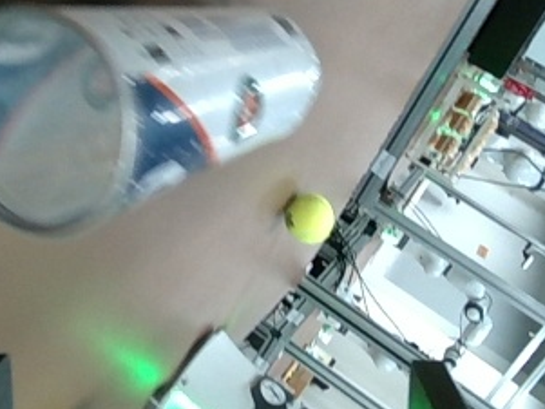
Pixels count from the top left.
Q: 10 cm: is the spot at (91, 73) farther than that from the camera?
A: Yes
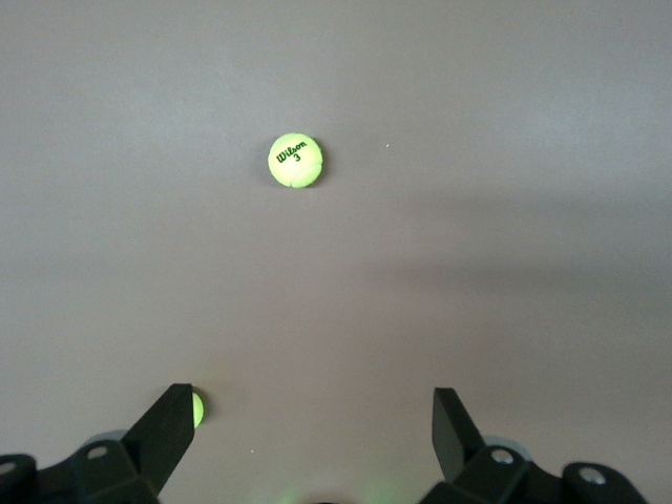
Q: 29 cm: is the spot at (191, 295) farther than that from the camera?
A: Yes
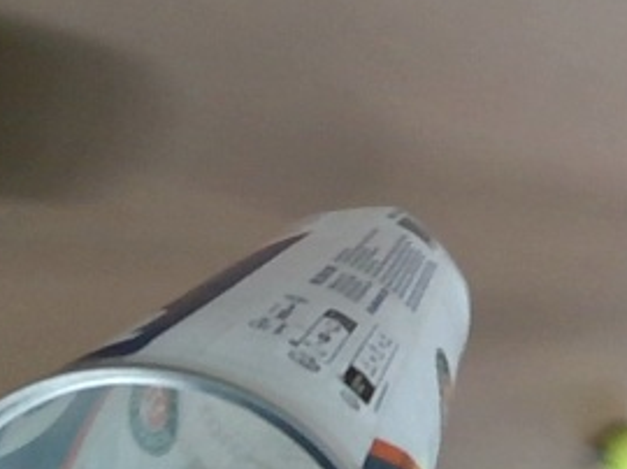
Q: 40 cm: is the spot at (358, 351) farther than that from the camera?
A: No
